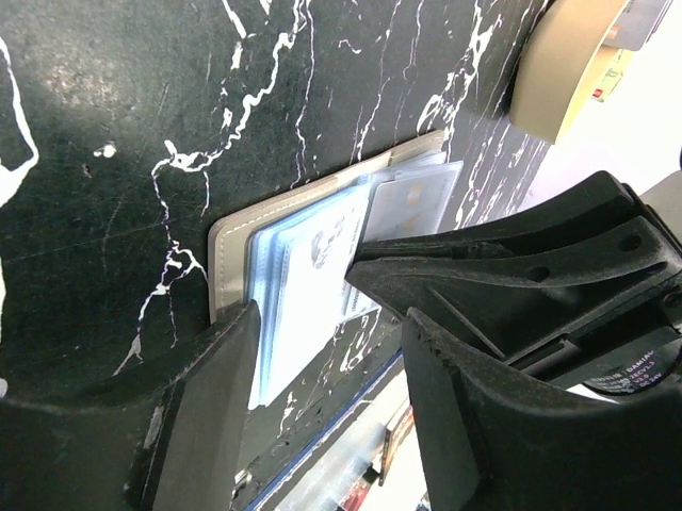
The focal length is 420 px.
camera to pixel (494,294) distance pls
About 180 millimeters
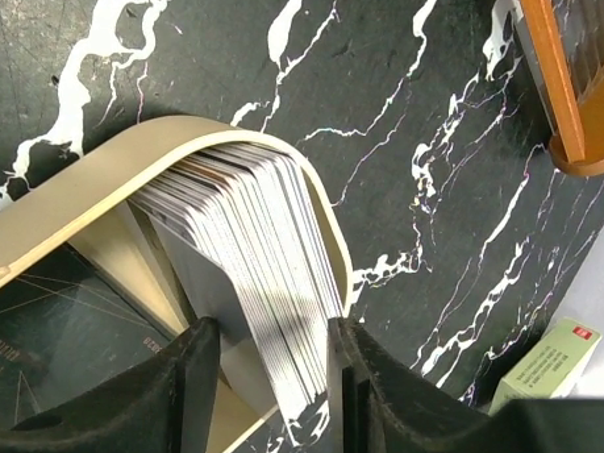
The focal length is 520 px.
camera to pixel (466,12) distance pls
About 241 millimeters
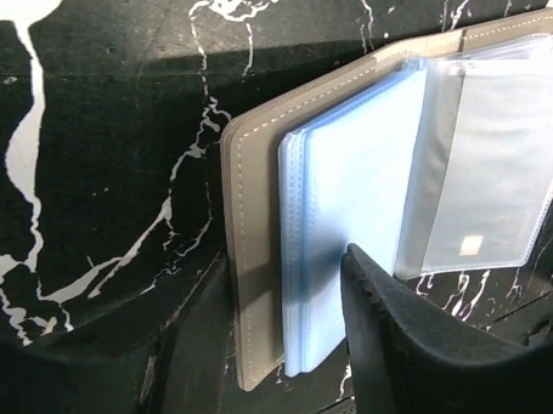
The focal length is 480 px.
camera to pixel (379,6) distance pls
About 136 millimeters
